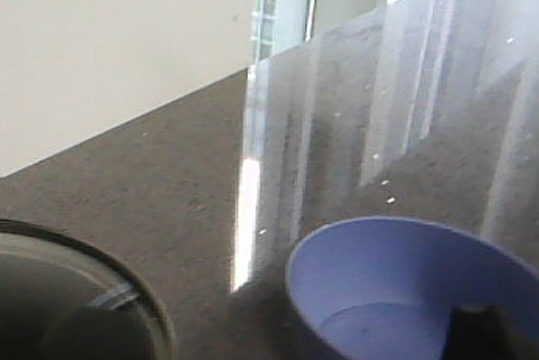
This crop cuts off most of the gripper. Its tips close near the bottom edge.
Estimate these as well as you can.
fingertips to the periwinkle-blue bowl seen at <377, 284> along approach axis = 324 millimeters
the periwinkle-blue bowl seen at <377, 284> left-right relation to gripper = Right
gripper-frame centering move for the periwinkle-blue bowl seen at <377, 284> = 113 millimeters to the right; 186 millimeters down
